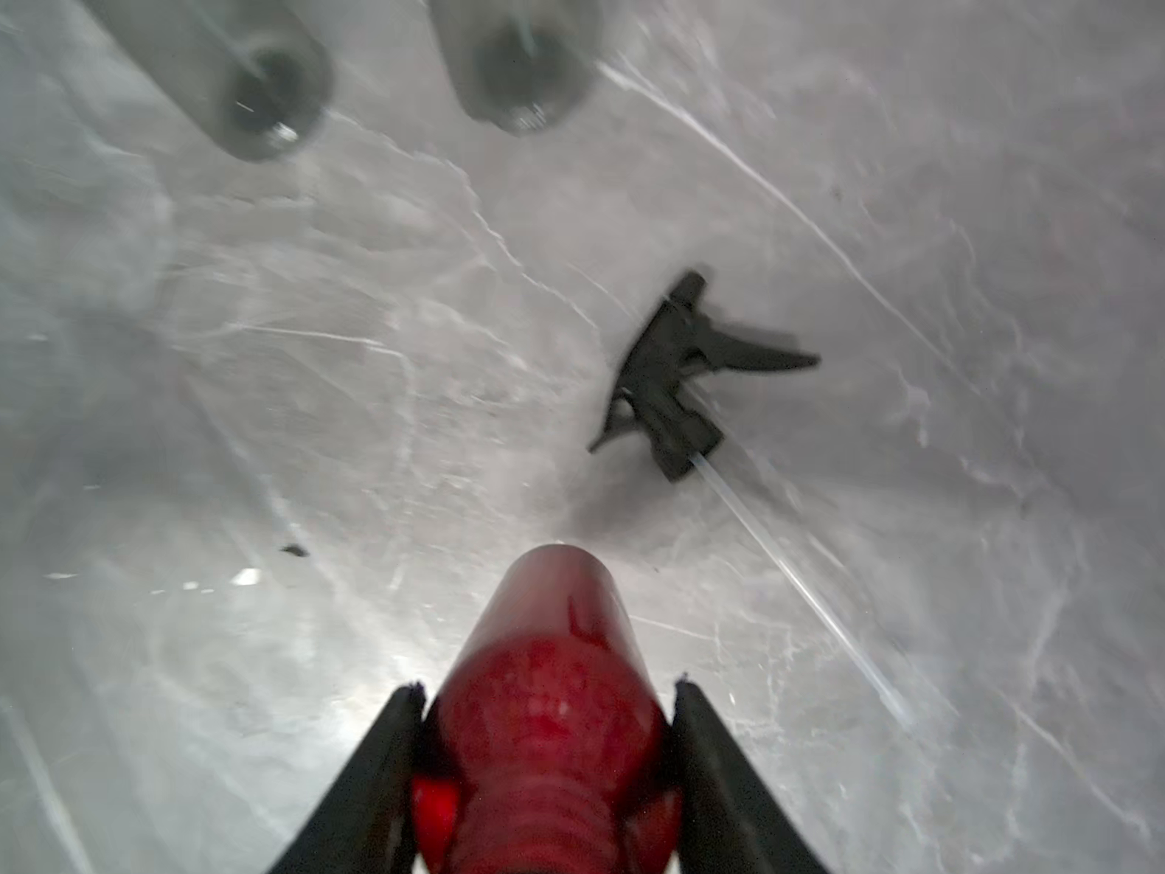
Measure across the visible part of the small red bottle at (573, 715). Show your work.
True size: about 3.7 cm
Edge pixels: (428, 715), (663, 715)
Size in pixels = 663 - 428 = 235 px
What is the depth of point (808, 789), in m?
0.214
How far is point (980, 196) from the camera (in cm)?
23.0
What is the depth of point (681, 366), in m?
0.233
